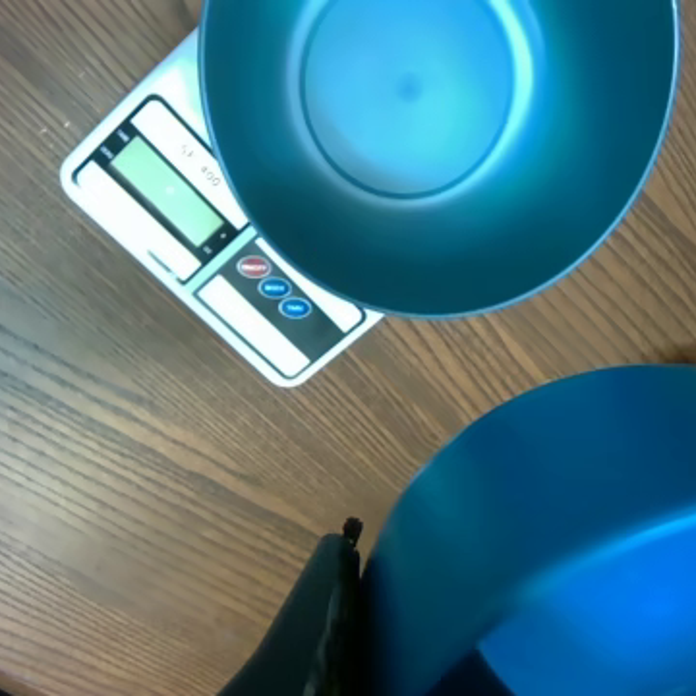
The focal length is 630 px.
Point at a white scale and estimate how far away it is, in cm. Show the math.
Pixel: (140, 173)
Opposite edges: (122, 101), (351, 343)
Size in the image = √((351 - 122)² + (343 - 101)²) = 333 px
Actual size ≈ 15.1 cm
Depth = focal length · actual size / size in the image = 630 · 15.1 / 333 = 28.6 cm
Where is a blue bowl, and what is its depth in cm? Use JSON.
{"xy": [437, 126], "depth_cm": 27.6}
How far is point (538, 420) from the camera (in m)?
0.087
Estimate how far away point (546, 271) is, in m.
0.246
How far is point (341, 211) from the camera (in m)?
0.267
